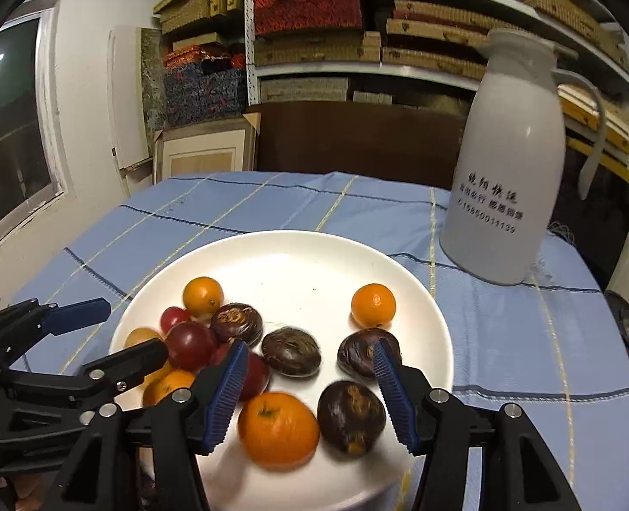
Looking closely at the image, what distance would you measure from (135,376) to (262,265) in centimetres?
18.3

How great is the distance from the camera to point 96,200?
983 millimetres

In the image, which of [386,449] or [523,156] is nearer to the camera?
[386,449]

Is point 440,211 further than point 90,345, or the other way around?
point 440,211

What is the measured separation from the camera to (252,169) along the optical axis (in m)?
1.106

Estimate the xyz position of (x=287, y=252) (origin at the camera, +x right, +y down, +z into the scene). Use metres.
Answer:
(-0.028, -0.003, 0.276)

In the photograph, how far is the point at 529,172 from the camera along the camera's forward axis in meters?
0.194

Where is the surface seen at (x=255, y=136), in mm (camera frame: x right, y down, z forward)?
(-251, -519, 1050)

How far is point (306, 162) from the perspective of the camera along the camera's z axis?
108.0 centimetres

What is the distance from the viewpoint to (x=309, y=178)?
526mm

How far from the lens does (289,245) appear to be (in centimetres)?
27.8

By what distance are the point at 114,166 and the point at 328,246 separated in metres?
1.376

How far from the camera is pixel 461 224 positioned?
279 millimetres

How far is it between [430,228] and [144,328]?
1.208 ft

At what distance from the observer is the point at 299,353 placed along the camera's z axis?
164 mm

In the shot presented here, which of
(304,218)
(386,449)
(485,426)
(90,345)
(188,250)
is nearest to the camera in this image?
(485,426)

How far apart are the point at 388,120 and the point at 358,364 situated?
99.6 centimetres

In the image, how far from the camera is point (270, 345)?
0.169m

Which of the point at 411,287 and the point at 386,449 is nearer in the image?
the point at 386,449

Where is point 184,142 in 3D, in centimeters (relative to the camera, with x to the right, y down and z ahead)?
(-65.2, -58.5, 114.4)

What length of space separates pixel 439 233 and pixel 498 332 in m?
0.173

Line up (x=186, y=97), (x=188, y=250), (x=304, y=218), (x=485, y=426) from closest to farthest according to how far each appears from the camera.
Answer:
(x=485, y=426)
(x=188, y=250)
(x=304, y=218)
(x=186, y=97)

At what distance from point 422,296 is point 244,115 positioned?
112.1 cm
